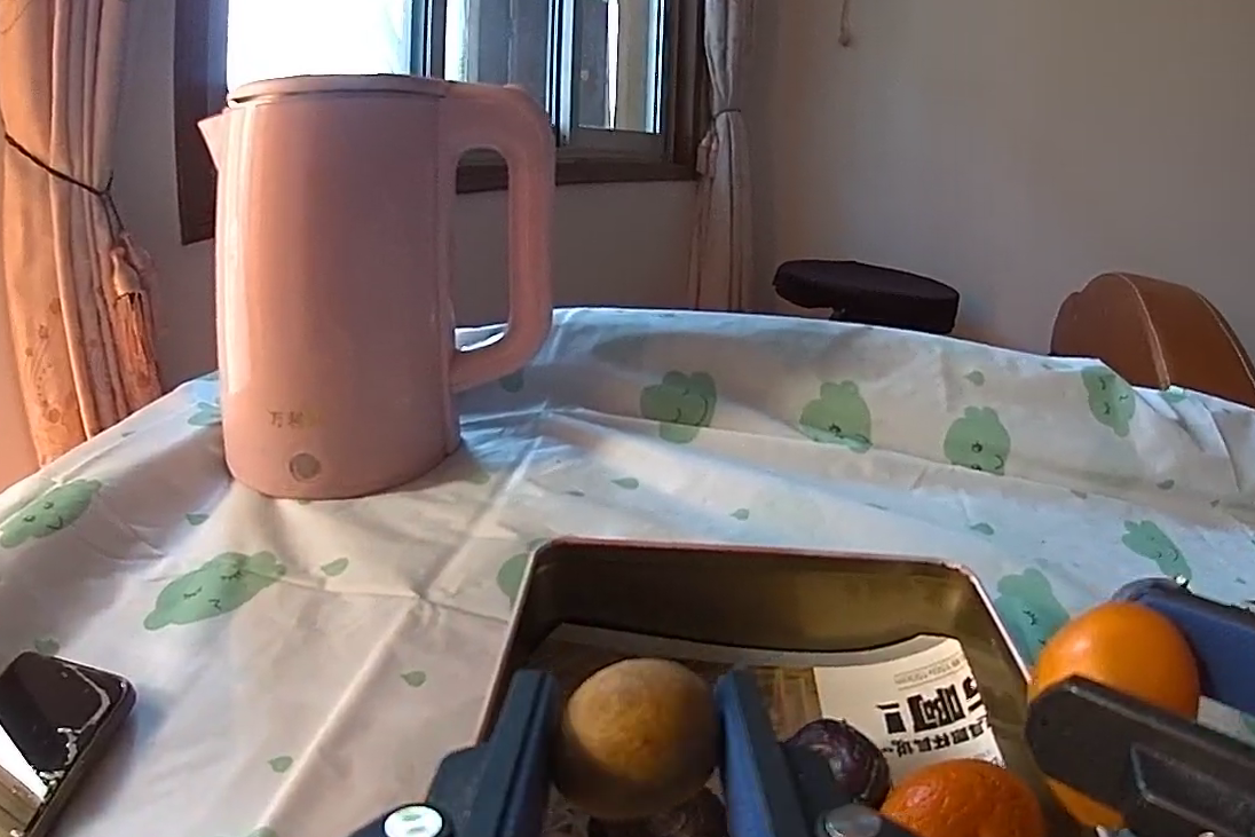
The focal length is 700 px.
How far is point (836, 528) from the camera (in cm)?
32.5
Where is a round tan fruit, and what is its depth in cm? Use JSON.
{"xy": [632, 758], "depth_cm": 10.1}
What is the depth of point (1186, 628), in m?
0.10
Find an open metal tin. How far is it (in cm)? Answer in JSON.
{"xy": [770, 575], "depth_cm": 23.2}
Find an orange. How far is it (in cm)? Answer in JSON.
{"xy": [1130, 649], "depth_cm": 9.4}
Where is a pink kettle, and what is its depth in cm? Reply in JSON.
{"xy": [357, 306], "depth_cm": 31.1}
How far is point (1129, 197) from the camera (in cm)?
179.9
